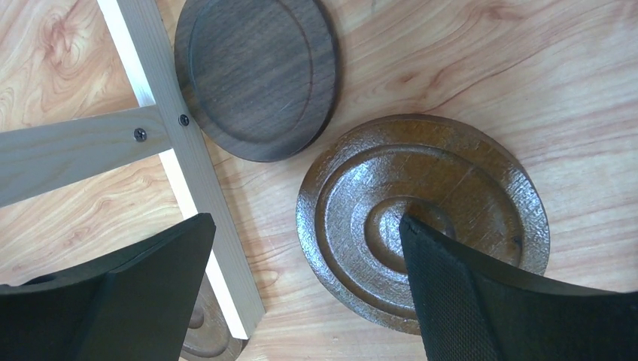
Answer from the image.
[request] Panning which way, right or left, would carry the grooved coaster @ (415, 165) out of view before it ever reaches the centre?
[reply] left
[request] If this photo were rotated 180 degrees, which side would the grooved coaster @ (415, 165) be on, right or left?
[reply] left
